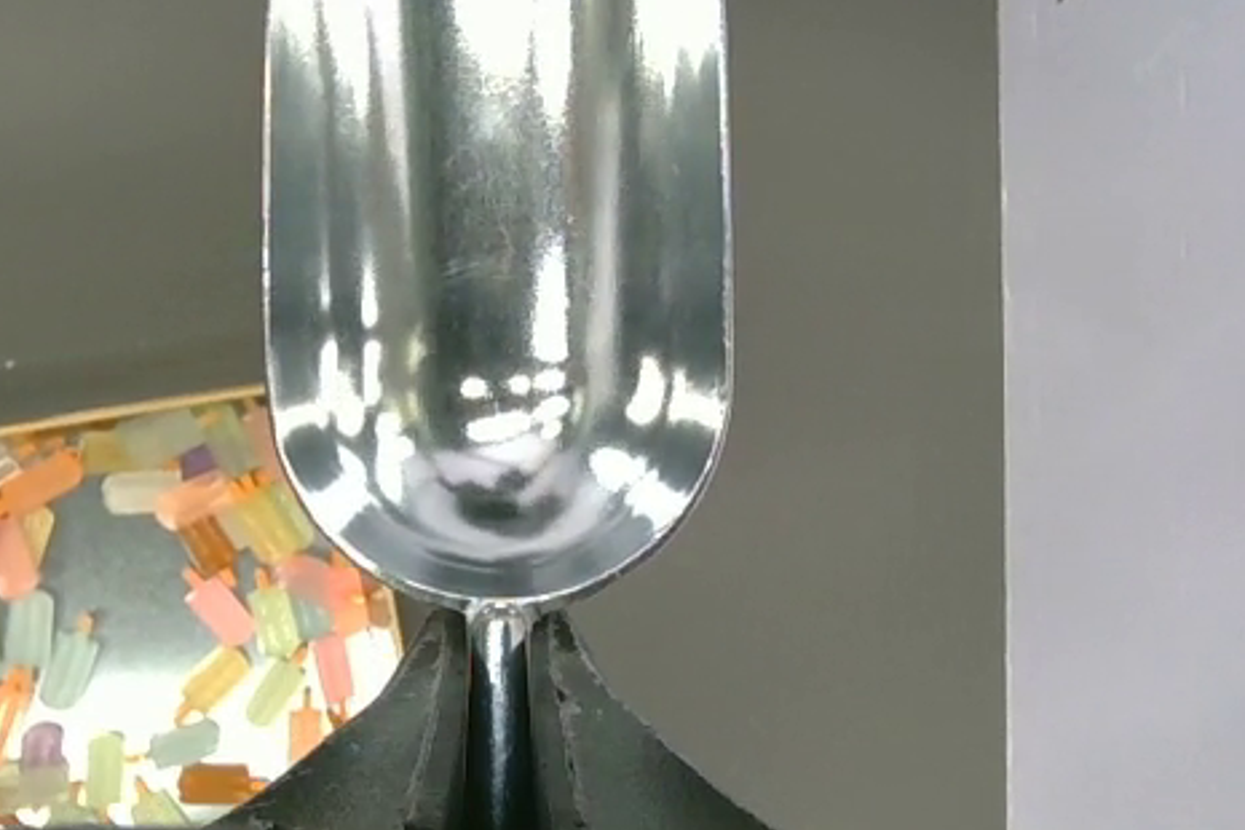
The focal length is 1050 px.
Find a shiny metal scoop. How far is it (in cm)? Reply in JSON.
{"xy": [499, 113], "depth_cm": 12.5}
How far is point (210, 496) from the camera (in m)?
0.391
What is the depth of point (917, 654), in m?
0.549
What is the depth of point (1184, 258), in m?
0.467
